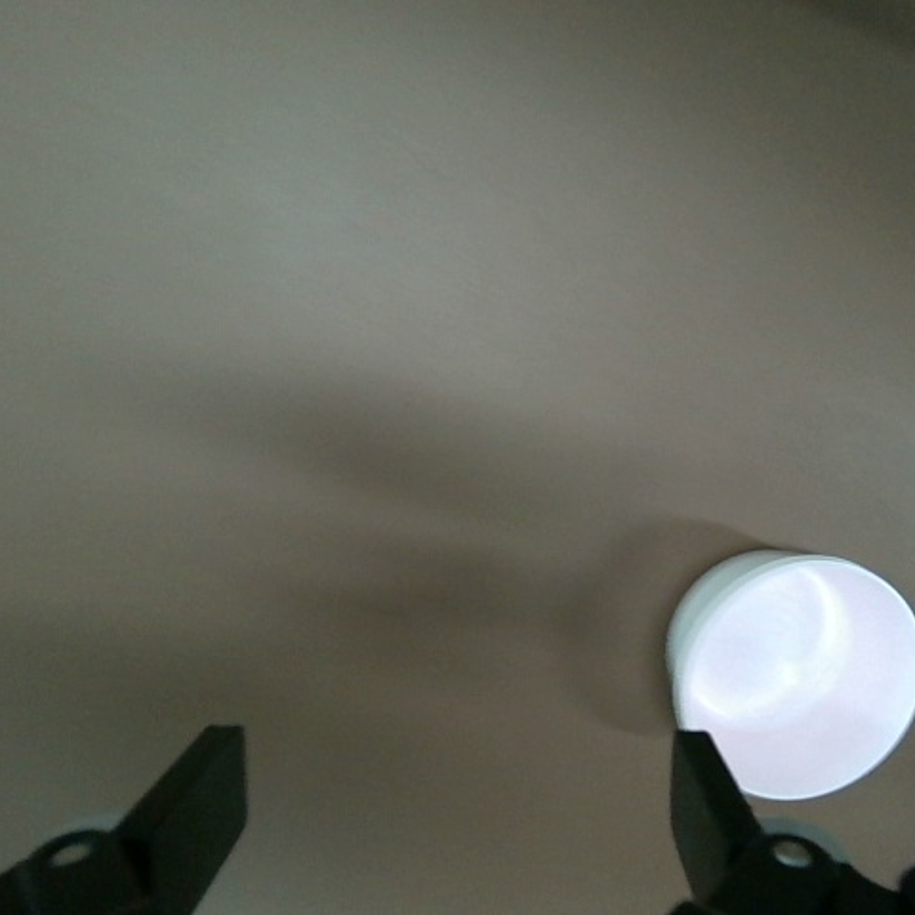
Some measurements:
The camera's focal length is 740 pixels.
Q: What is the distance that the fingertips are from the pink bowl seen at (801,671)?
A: The fingertips are 27.7 cm from the pink bowl seen at (801,671).
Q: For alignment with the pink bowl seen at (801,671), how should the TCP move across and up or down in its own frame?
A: In the end effector's frame, pointing the fingers straight at the pink bowl seen at (801,671) calls for a shift of 16.3 cm right and 6.4 cm down.
